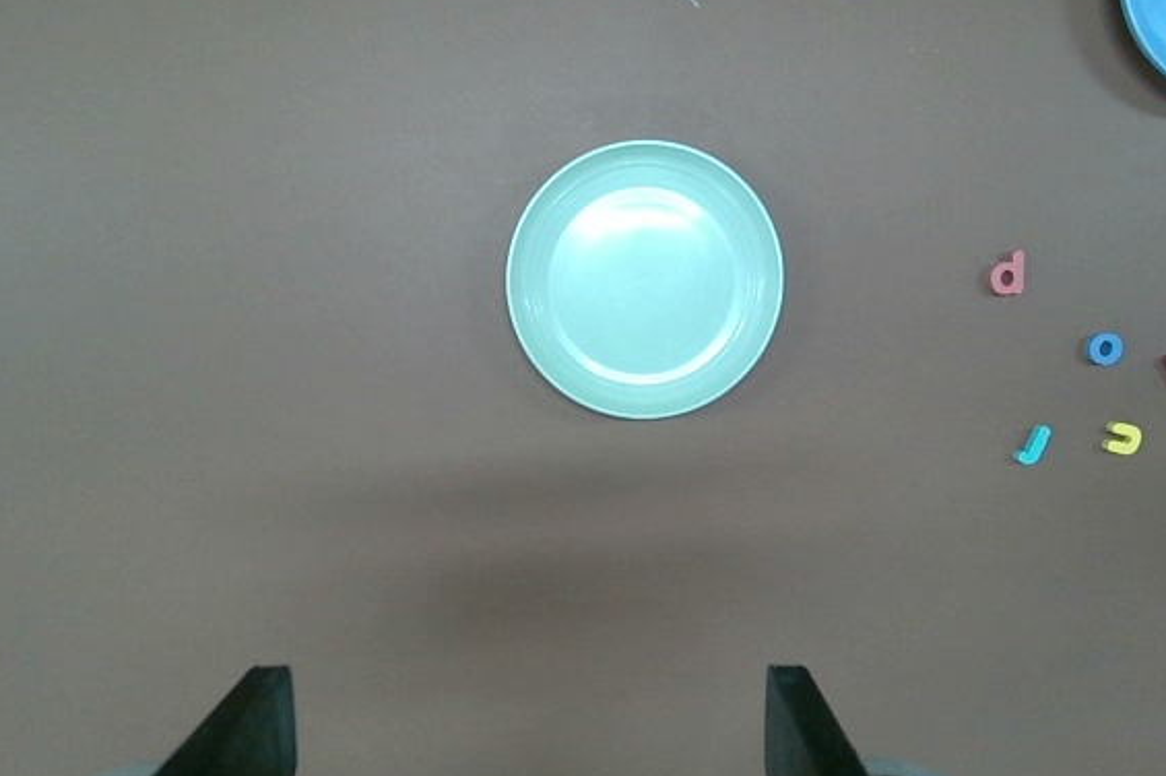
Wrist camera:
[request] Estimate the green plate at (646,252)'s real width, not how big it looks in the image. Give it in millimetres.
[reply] 196
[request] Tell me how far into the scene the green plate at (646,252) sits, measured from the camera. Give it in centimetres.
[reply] 58.8
